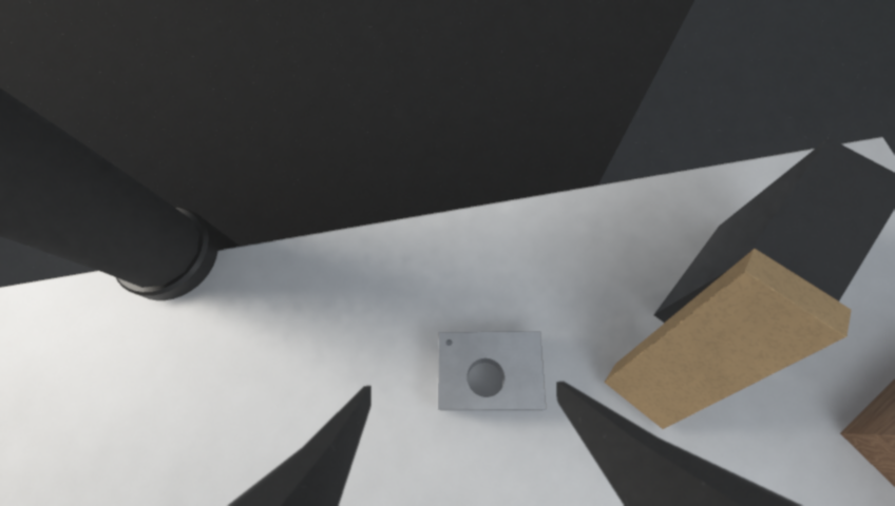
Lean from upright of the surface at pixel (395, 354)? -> 90 deg
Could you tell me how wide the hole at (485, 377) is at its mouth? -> 1.1 inches
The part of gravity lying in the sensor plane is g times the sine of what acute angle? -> 22 deg
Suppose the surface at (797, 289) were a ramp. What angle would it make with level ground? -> 22 deg
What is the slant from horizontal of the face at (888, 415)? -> 90 deg
